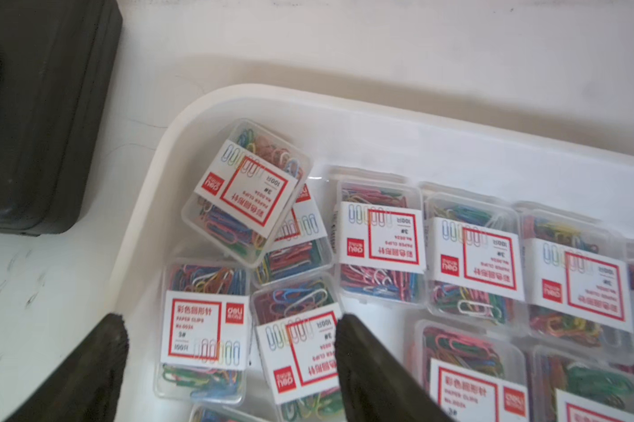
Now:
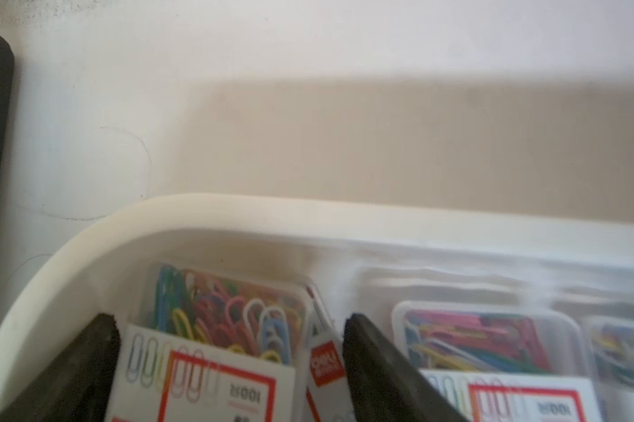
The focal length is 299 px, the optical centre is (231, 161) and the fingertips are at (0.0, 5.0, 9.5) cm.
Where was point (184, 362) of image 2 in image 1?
[250, 161]
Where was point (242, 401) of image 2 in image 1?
[270, 183]
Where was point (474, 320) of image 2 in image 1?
[378, 192]
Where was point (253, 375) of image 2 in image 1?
[279, 176]
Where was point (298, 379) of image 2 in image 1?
[296, 184]
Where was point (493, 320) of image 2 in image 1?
[386, 193]
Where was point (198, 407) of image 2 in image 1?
[250, 179]
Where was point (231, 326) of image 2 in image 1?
[271, 155]
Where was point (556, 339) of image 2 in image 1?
[413, 201]
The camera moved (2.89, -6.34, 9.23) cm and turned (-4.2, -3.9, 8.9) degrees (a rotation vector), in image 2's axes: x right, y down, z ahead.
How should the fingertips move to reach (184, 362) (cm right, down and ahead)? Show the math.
Match in image 1: (250, 161)
Lens distortion: small
Corrected for the turn = (250, 161) rotated by (4.2, 3.9, -8.9) degrees = (269, 134)
Parallax in y = 134 − 362 = -228 px
Pixels from centre = 134 − 161 = -27 px
Depth = (focal length × move down − pixels from centre × move ahead) / parallax = (299 × (-6.34) − (-27) × 9.23) / (-228) = (-1895.66 − (-249.21)) / (-228) = -1646.45 / (-228) = 7.2 cm
Right of the camera ≈ -1.1 cm
Down from the camera ≈ 4.6 cm
From the fingertips = (right, down, depth) − fingertips = (-1.1, 4.6, 7.2) − (0.0, 5.0, 9.5) = (-1.1, -0.4, -2.3) cm
Between the fingers? maybe
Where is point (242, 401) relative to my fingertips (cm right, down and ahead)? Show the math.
Match in image 1: (270, 183)
Lens distortion: small
Corrected for the turn = (270, 183) rotated by (4.2, 3.9, -8.9) degrees = (292, 153)
Parallax in y = 153 − 401 = -248 px
Pixels from centre = 153 − 161 = -8 px
Depth = (focal length × move down − pixels from centre × move ahead) / parallax = (299 × (-6.34) − (-8) × 9.23) / (-248) = (-1895.66 − (-73.84)) / (-248) = -1821.82 / (-248) = 7.3 cm
Right of the camera ≈ 0.3 cm
Down from the camera ≈ 5.4 cm
From the fingertips = (right, down, depth) − fingertips = (0.3, 5.4, 7.3) − (0.0, 5.0, 9.5) = (0.3, 0.4, -2.2) cm
Between the fingers? yes
